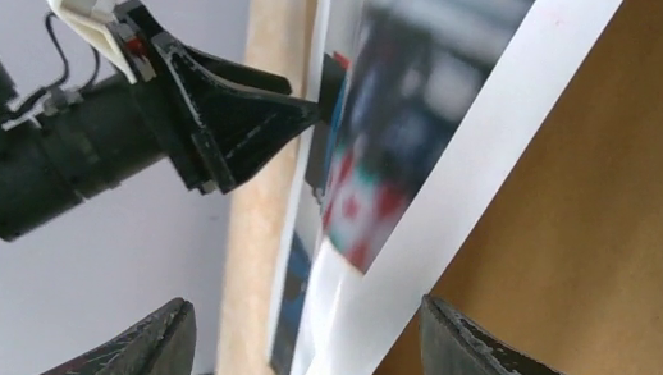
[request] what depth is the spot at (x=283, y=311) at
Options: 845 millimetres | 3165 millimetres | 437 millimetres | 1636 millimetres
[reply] 437 millimetres
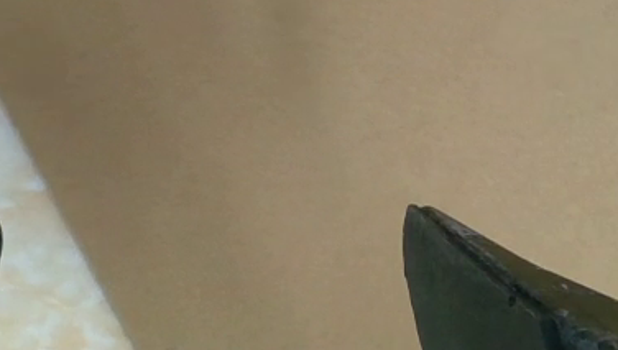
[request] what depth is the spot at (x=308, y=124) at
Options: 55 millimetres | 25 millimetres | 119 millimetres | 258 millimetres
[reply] 258 millimetres
